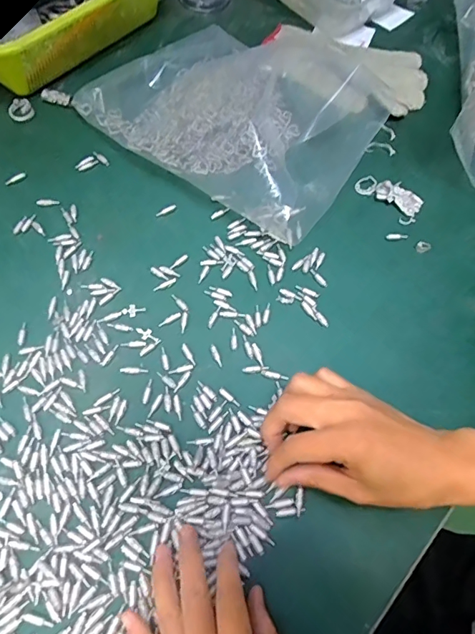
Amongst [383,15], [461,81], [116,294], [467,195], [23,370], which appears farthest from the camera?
[383,15]

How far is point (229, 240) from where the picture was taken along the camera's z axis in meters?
0.42

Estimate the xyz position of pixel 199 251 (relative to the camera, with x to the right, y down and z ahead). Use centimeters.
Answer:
(-3.4, -5.9, 41.4)

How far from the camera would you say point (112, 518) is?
30.6 centimetres

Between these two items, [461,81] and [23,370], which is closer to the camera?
[23,370]

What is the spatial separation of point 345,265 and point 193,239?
140 millimetres

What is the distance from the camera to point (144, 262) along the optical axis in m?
0.41

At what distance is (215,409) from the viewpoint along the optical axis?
34.4 centimetres

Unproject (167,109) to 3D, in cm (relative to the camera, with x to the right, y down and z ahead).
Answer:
(-7.2, -21.4, 47.2)

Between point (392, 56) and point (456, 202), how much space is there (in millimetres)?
239

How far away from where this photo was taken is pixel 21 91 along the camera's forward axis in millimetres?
500

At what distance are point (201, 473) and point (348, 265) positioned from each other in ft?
0.71

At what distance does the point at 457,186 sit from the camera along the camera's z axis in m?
0.46

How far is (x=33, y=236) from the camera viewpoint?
0.42m

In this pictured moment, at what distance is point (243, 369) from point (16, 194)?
28.0 cm

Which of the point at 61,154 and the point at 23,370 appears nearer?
the point at 23,370

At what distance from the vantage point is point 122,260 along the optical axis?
40.7 centimetres

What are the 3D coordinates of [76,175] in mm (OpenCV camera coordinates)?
(-160, -140, 454)

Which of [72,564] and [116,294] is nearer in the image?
[72,564]

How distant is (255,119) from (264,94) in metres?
0.04

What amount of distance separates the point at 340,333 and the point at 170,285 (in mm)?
149

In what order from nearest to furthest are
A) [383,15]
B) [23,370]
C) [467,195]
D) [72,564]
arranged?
[72,564] → [23,370] → [467,195] → [383,15]

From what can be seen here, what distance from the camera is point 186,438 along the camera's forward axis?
333mm
